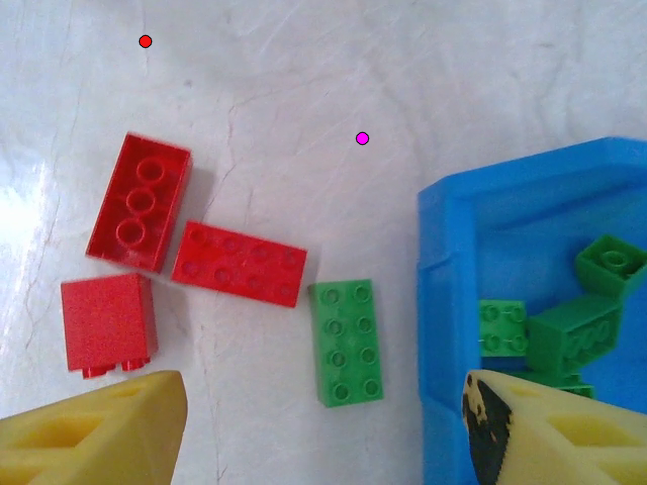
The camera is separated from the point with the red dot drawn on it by 0.227 m.
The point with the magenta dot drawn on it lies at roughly 0.248 m from the camera.
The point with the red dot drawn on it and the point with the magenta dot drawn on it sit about 0.139 m from each other.
